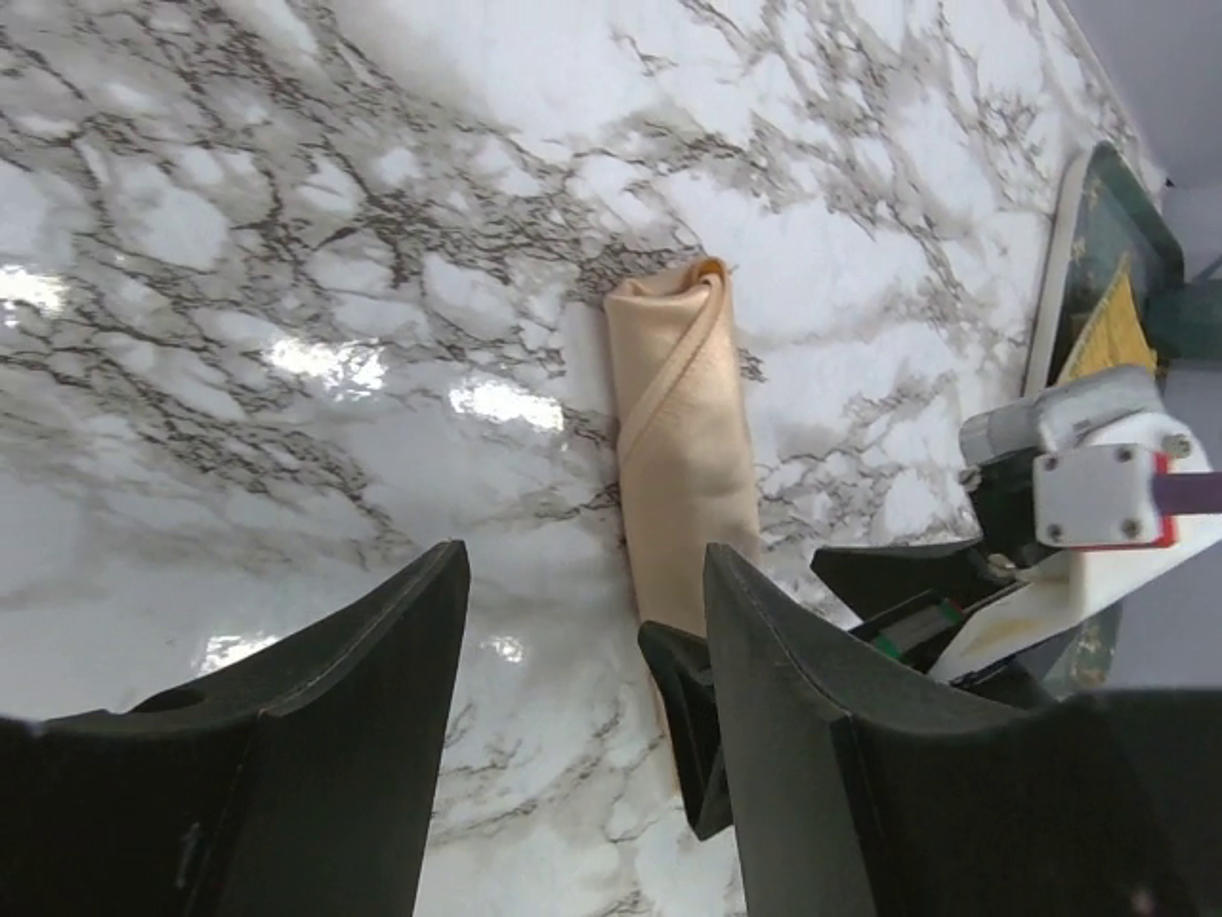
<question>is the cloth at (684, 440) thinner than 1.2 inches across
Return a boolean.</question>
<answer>False</answer>
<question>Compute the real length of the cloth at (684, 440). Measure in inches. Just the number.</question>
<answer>5.7</answer>
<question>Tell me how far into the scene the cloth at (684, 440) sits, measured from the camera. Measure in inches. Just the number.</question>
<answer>11.4</answer>
